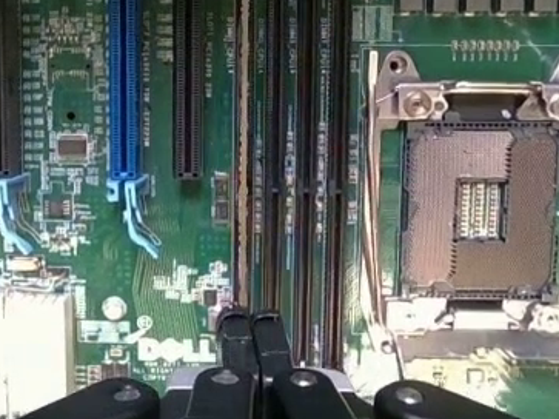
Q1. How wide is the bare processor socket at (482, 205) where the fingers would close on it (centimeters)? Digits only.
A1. 4.7

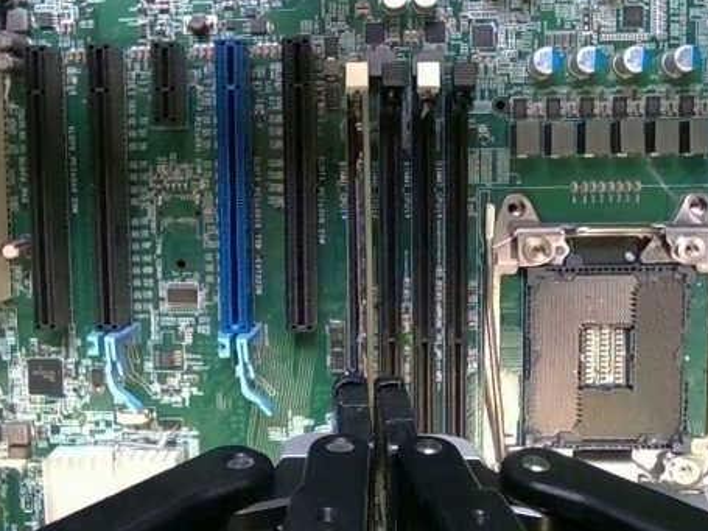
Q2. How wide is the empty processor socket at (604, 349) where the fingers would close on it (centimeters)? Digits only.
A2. 4.8

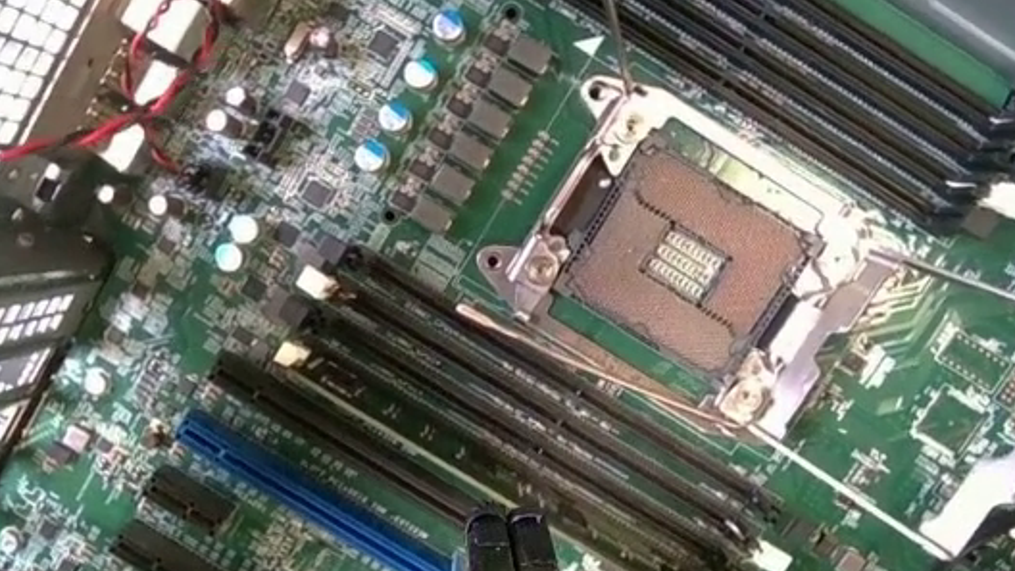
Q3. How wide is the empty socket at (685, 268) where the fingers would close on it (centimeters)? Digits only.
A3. 5.7

